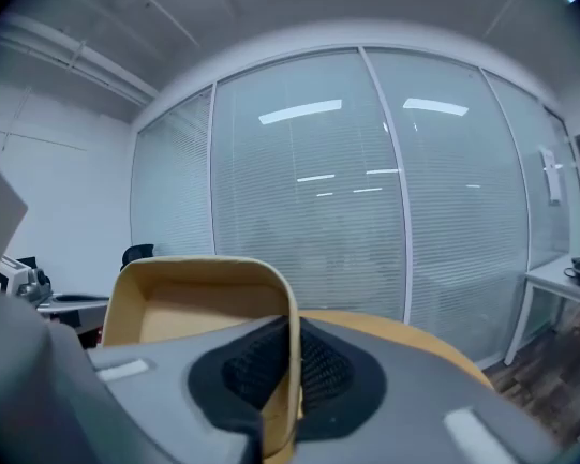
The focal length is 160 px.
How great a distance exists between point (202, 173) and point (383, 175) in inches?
44.20

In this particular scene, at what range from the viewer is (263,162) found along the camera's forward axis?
897 millimetres

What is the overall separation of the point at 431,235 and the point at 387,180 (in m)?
0.37

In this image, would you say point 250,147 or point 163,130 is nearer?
point 250,147

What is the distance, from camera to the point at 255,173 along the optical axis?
90.9 cm

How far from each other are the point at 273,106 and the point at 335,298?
1203 millimetres

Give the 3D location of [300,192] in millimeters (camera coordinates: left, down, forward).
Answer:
(-57, -212, 847)

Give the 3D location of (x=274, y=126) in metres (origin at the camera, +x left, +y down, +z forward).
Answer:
(0.092, -0.633, 0.876)

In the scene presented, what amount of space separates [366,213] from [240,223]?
0.70 m

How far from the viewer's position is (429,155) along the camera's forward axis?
665 millimetres

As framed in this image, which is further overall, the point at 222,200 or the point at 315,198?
the point at 222,200

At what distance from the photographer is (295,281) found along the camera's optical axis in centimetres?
86.1

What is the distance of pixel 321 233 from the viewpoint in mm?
824

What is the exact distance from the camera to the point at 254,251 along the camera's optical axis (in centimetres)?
91.7

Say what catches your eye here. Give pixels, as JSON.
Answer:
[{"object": "container", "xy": [191, 300]}]

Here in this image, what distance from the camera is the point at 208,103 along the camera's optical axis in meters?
1.00

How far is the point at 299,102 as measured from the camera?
0.84 m

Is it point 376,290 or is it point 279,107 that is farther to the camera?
point 279,107
